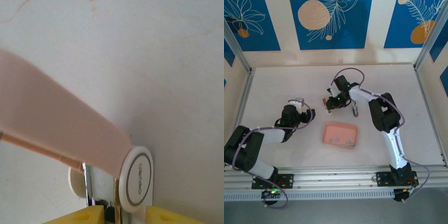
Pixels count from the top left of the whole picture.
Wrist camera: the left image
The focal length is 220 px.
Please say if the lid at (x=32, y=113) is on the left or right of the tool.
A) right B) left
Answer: B)
